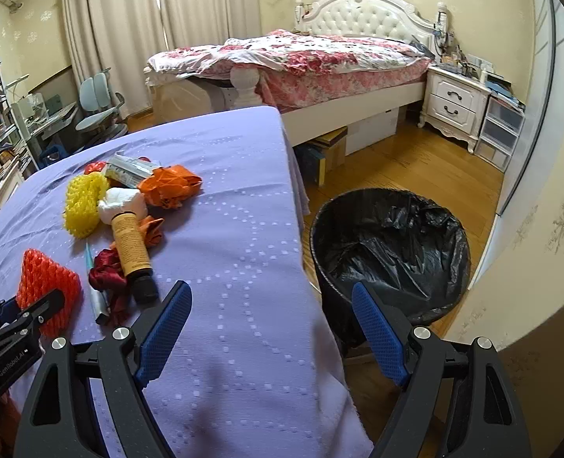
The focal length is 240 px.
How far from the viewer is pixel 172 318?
3.42 inches

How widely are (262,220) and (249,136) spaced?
165 millimetres

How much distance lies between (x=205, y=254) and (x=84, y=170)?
0.359 m

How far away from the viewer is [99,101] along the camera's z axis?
5.343 feet

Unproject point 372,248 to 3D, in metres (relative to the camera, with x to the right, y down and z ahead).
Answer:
(0.168, 0.036, 0.424)

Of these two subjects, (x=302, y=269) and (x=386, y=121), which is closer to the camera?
(x=302, y=269)

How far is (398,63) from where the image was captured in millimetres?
1048

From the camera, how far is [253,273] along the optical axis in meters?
0.165

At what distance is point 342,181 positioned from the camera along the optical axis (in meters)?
1.178

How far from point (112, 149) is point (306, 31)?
9.813 feet

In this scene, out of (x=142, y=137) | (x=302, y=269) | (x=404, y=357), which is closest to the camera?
(x=404, y=357)

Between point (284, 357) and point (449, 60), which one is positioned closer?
point (284, 357)

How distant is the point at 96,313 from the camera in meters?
0.130

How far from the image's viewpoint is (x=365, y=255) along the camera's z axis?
1.410 ft

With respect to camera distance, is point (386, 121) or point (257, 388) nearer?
point (257, 388)

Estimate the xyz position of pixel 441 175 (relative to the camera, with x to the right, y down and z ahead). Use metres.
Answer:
(0.969, -0.315, 1.204)

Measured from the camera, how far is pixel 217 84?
28.14 inches

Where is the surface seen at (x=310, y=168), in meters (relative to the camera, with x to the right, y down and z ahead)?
(0.137, -0.295, 1.143)

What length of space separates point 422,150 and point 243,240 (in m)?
1.646

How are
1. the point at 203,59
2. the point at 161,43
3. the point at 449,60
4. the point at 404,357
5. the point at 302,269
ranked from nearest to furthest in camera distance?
the point at 404,357 → the point at 302,269 → the point at 203,59 → the point at 449,60 → the point at 161,43

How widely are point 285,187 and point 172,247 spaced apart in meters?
0.117

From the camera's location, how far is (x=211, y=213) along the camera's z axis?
0.698 ft

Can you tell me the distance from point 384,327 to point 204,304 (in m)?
0.116
